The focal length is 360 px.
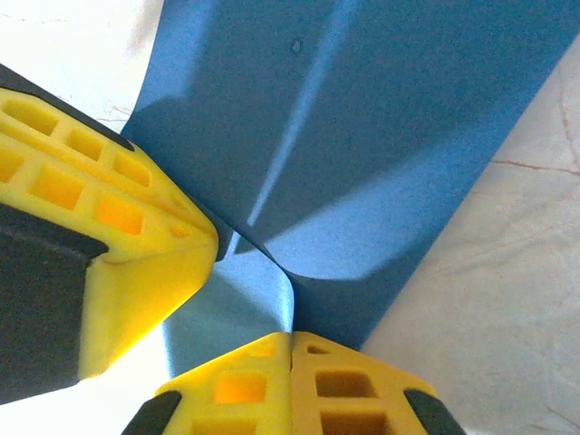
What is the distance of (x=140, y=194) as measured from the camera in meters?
0.09

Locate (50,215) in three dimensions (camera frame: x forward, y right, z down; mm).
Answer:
(61, -41, -1)

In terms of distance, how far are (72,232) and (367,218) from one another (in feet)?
0.20

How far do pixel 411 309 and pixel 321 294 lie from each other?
2.2 cm

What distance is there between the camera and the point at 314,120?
0.278ft

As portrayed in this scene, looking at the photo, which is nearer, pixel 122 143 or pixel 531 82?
pixel 531 82

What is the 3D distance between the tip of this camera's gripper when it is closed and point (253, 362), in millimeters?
21

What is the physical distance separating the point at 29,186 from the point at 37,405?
0.15 metres

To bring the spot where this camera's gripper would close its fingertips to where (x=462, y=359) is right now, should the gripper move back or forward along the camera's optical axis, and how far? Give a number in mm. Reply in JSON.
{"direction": "back", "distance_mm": 17}

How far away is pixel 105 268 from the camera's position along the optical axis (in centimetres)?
6.2

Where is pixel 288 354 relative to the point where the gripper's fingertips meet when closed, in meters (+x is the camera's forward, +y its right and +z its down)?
(-0.015, -0.001, -0.005)

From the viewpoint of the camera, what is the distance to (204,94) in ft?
0.32

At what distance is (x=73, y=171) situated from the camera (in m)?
0.07

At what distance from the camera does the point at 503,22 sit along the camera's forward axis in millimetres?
66

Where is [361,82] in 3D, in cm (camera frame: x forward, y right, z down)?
(7.9, 1.7, -3.0)

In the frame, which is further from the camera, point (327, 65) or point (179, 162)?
point (179, 162)

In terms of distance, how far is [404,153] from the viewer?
0.250ft

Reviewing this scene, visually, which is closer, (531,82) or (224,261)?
(531,82)

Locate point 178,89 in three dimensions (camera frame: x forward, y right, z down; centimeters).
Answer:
(10.3, -3.1, -3.8)

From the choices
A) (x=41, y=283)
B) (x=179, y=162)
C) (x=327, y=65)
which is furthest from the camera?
(x=179, y=162)

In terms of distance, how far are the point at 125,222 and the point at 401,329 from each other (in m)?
0.07

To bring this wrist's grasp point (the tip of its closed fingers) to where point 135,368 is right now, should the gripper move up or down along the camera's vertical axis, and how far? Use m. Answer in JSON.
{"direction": "down", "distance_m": 0.018}

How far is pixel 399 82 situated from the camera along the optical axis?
0.246ft

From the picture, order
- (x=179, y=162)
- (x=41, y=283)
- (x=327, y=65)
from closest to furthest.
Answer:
1. (x=41, y=283)
2. (x=327, y=65)
3. (x=179, y=162)

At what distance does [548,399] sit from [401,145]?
5.9cm

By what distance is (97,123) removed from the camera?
0.10 meters

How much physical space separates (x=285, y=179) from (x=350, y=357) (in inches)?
1.74
